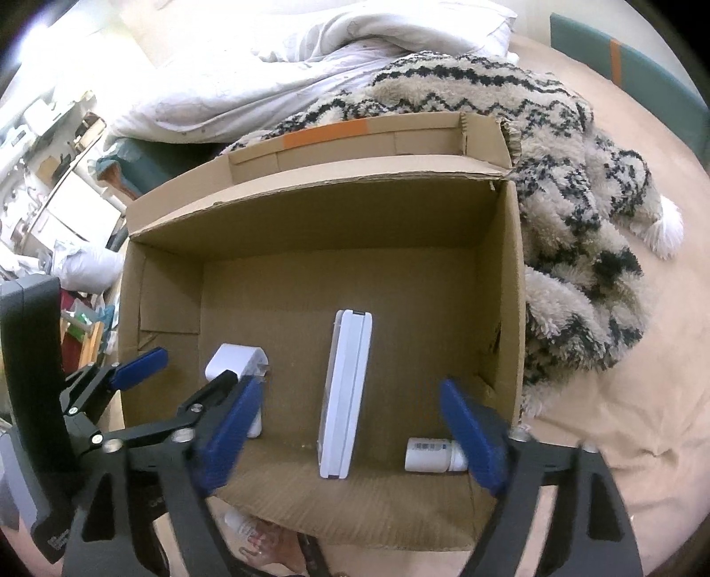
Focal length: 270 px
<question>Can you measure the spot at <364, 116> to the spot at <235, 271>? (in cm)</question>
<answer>Approximately 23.5 centimetres.</answer>
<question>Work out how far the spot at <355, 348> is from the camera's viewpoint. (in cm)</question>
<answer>Roughly 17.1 centimetres.</answer>
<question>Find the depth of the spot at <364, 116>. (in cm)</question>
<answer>Roughly 27.0 centimetres from the viewpoint.</answer>
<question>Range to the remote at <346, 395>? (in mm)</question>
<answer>I'd estimate 170 millimetres.</answer>
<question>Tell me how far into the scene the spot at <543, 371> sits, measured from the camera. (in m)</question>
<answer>Maybe 0.171 metres.</answer>
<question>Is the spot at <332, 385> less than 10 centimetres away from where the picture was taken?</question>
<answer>No.</answer>
